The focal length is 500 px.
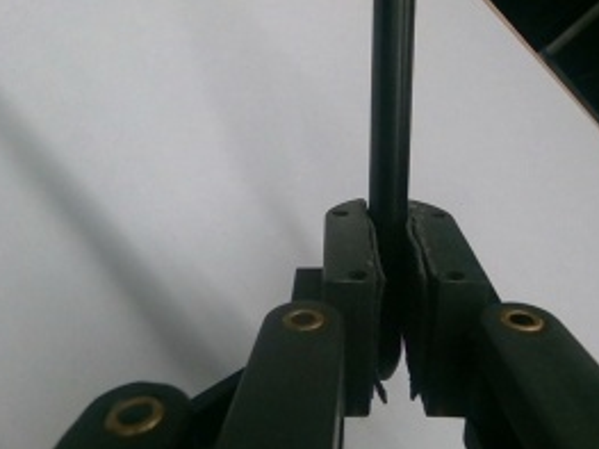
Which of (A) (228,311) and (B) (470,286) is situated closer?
(B) (470,286)

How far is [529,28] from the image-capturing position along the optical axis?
1.427 metres

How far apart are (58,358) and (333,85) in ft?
0.458

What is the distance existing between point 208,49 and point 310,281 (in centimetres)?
11.0

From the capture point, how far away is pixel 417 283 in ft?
0.269

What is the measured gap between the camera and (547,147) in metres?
0.274

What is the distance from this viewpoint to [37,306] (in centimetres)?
10.2

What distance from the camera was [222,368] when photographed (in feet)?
0.369

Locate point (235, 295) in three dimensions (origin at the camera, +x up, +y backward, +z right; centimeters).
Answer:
(-1.8, -12.4, -1.5)

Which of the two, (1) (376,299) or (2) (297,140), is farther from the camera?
(2) (297,140)

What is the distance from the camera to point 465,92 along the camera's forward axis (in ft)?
0.837

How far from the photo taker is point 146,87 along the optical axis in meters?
0.146

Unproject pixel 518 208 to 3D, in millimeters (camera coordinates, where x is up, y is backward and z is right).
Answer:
(7, -218, 100)

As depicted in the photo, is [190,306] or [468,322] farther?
[190,306]

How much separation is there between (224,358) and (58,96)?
3.06 inches

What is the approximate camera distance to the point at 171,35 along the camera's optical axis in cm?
16.3

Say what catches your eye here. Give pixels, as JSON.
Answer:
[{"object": "thin black pen", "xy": [390, 96]}]

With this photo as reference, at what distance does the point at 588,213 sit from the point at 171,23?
0.224 metres
